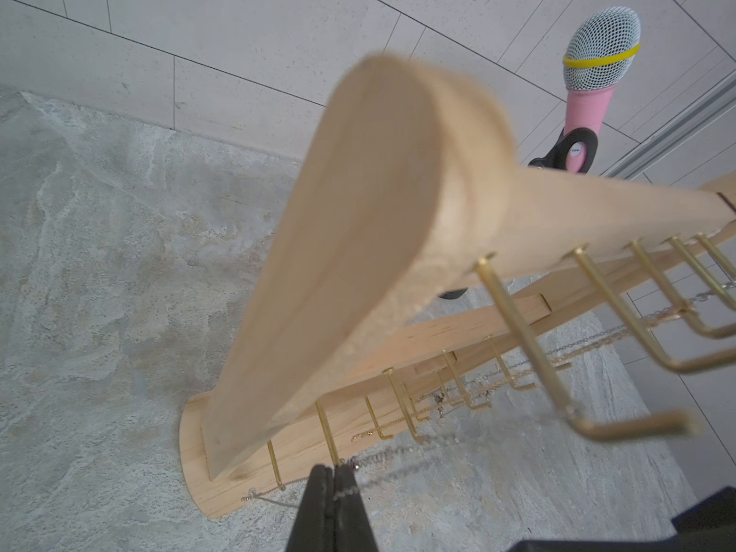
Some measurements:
How far is the pink microphone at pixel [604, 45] in front of your fingers, counting only the gripper's forward direction? A rough figure will do.
25 centimetres

How much left-right adjustment before the fingers are lined up with the pink microphone? A rough figure will do.
21 centimetres right

Give the up/down error between the gripper's forward axis and the pink microphone, measured in the wrist camera view. A rough figure will do.
14 centimetres up

